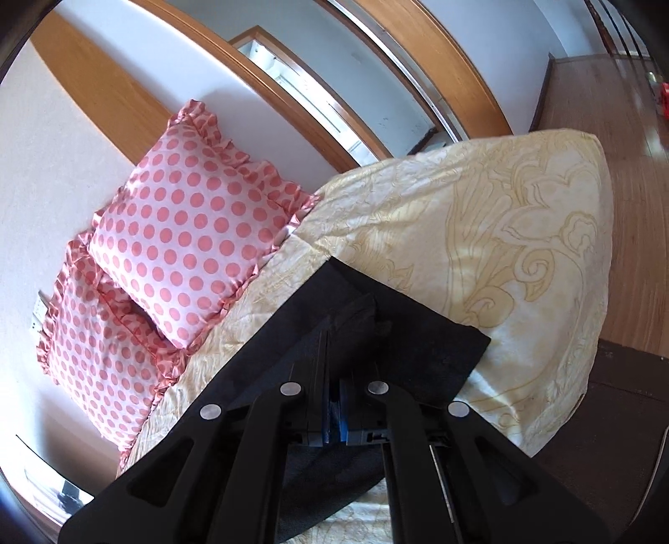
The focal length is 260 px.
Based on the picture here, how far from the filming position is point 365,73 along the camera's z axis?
79.03 inches

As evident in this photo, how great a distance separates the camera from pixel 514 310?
0.321 ft

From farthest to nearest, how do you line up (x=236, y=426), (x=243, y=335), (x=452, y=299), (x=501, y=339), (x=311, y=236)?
(x=311, y=236), (x=243, y=335), (x=452, y=299), (x=501, y=339), (x=236, y=426)

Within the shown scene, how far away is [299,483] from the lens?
0.354 feet

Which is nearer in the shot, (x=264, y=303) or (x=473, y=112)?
(x=264, y=303)

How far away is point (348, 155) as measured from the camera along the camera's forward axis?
0.680 meters

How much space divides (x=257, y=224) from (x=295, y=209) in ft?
0.335

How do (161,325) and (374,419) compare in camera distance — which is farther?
(161,325)

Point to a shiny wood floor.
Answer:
(636, 176)

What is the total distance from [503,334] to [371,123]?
2534 millimetres

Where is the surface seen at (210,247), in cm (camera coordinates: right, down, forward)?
(-22.0, -4.5, 42.2)

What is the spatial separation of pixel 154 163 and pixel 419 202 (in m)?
0.497

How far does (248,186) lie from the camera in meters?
0.455

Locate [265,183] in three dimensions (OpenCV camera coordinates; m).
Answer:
(-0.144, -0.187, 0.507)

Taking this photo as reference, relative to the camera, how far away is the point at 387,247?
0.211 metres

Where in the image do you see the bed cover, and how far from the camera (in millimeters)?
(523, 234), 117 millimeters

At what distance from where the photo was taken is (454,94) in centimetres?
105.6

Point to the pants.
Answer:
(422, 339)

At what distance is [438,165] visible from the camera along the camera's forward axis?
23.5 centimetres

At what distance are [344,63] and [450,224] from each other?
2644 mm
